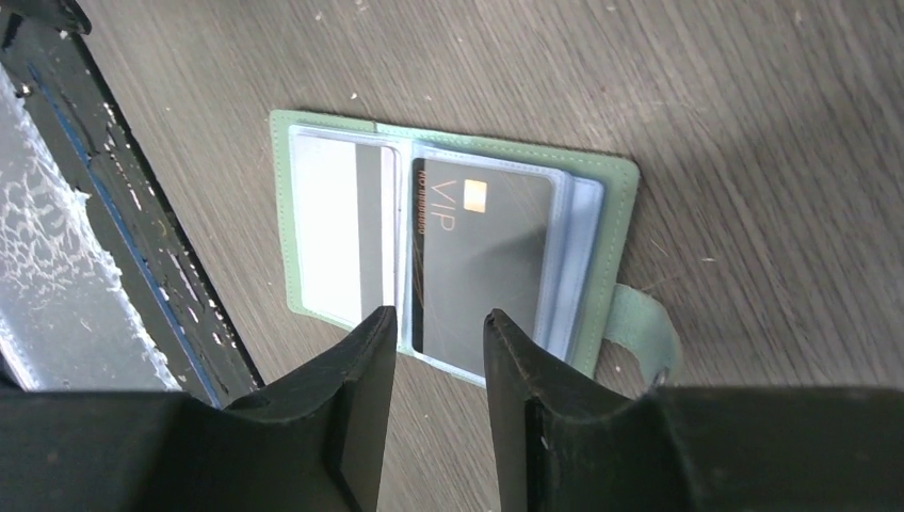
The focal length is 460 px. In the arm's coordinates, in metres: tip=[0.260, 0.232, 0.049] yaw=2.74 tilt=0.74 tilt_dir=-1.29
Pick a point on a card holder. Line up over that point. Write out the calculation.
Card holder: at (597, 309)
Spot straight below the gripper: (479, 286)
Gap right in the picture: about 0.043 m
Gap up in the picture: about -0.002 m
Picture right, in the arm's axes = (cos(yaw), sin(yaw)) = (cos(2.74), sin(2.74)) = (-0.920, 0.391)
Picture up, in the arm's axes = (-sin(yaw), cos(yaw)) = (-0.391, -0.920)
Move = gap right * picture right + gap up * picture up = 0.043 * (-0.920, 0.391) + (-0.002) * (-0.391, -0.920) = (-0.039, 0.019) m
New position = tip + move = (0.260, 0.232) + (-0.039, 0.019) = (0.221, 0.251) m
Distance to move = sqrt((-0.039)^2 + 0.019^2) = 0.043 m
Lined up before the move (within 0.02 m)? 0.043 >= 0.02, so no
